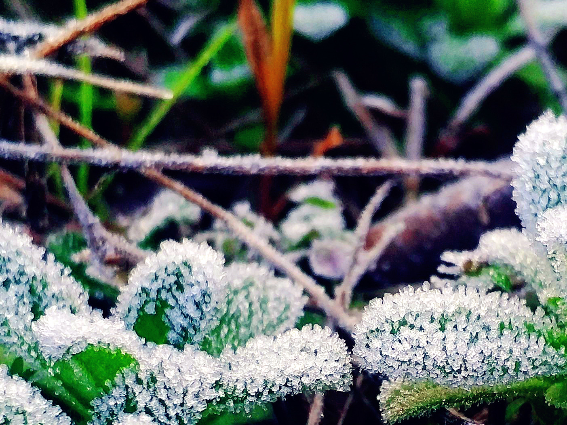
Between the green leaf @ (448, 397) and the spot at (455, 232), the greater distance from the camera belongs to the spot at (455, 232).
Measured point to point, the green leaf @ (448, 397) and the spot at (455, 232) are 3.8 cm apart.
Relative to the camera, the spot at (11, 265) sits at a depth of 9.9 cm.
